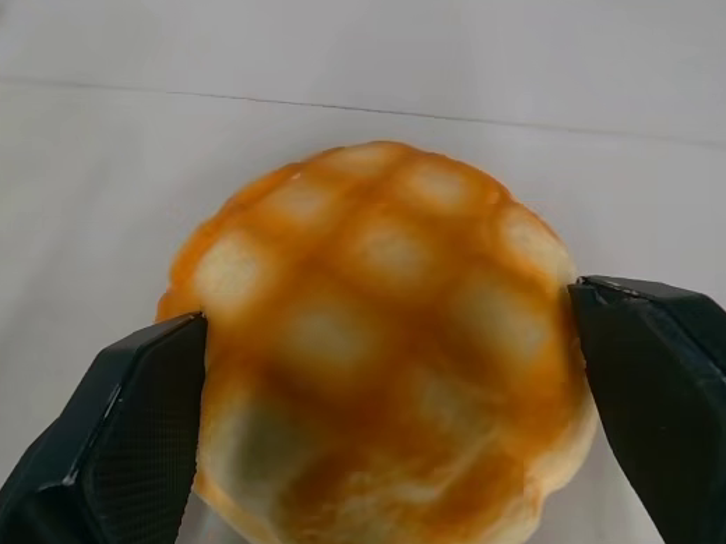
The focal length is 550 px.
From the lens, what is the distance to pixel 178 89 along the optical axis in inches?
7.24

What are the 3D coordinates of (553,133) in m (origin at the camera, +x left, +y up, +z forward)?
(-0.059, 0.043, 0.171)

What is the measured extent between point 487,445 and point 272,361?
3.6cm

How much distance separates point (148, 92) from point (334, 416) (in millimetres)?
148

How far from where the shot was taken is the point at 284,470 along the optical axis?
0.082 m

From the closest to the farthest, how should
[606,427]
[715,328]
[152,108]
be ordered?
[715,328] < [606,427] < [152,108]

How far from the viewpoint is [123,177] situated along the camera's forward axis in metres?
0.163

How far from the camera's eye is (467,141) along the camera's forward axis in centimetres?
17.2

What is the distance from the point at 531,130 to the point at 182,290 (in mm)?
120

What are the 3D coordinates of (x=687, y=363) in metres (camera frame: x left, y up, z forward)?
(-0.039, -0.011, 0.067)

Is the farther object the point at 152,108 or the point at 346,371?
the point at 152,108

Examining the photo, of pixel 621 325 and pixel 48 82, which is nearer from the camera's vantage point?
pixel 621 325

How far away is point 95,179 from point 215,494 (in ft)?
0.370

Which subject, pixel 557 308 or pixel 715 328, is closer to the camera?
pixel 715 328

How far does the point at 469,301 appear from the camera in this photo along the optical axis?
0.090m

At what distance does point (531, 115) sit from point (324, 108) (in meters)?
0.067

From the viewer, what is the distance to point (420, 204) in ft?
0.332

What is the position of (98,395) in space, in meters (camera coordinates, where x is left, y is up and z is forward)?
(0.033, -0.016, 0.067)

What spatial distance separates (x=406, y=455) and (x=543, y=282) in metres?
0.039

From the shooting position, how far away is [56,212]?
6.10 inches

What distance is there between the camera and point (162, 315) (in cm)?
10.7

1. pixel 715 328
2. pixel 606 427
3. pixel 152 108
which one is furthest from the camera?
pixel 152 108

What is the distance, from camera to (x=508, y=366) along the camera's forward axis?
0.087 meters
